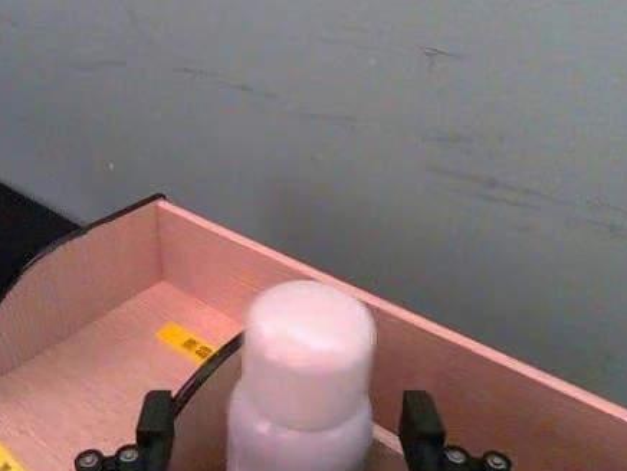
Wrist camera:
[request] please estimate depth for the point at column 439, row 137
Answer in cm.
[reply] about 30.3 cm
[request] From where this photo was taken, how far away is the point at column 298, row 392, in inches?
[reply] about 5.8 in
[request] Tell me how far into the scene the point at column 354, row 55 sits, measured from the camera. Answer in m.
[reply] about 0.310 m
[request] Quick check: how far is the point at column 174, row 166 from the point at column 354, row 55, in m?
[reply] about 0.185 m
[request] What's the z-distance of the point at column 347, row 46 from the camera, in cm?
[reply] about 31.0 cm
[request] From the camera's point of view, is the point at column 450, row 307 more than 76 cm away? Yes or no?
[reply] no
